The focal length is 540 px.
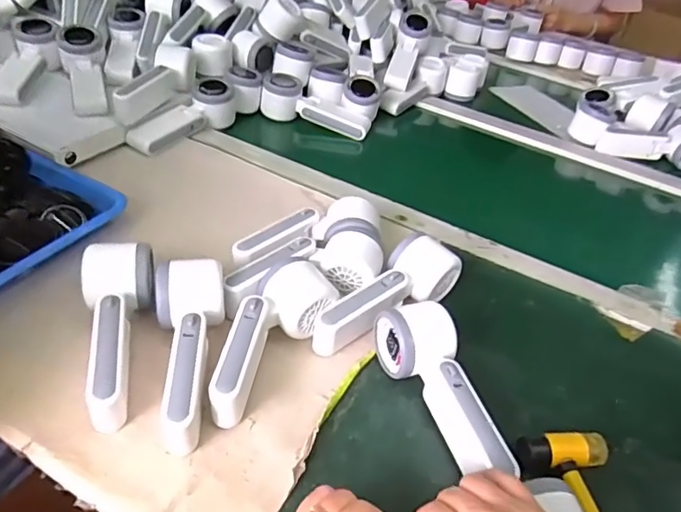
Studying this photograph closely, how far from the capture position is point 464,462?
0.402m

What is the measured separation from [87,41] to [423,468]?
713mm

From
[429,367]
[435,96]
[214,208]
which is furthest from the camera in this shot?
[435,96]

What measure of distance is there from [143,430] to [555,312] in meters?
0.403

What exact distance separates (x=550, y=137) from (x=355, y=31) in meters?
0.387

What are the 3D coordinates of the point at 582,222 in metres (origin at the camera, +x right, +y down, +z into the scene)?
(0.437, -0.060, 0.980)

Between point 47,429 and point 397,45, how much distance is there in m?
0.802

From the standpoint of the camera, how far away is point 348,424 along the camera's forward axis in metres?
0.430

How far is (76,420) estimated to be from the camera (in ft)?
1.308

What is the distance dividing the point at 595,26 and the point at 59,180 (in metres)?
1.541

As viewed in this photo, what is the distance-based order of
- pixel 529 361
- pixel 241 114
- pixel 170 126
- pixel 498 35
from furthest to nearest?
pixel 498 35
pixel 241 114
pixel 170 126
pixel 529 361

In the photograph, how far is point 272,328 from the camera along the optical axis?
0.477 meters

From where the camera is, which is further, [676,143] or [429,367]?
[676,143]

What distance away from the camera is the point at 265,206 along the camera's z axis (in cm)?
66.5

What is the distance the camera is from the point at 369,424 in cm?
43.2

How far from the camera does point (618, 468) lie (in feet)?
1.408

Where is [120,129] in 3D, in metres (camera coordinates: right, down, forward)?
(-0.284, -0.164, 0.700)

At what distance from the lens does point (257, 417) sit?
16.52 inches

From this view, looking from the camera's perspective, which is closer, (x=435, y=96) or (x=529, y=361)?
(x=529, y=361)

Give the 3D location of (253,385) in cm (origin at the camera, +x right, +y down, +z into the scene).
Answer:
(-7.1, 10.5, 44.1)

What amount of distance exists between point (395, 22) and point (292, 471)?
0.852m

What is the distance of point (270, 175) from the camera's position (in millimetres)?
676

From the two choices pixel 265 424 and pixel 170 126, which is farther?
pixel 170 126
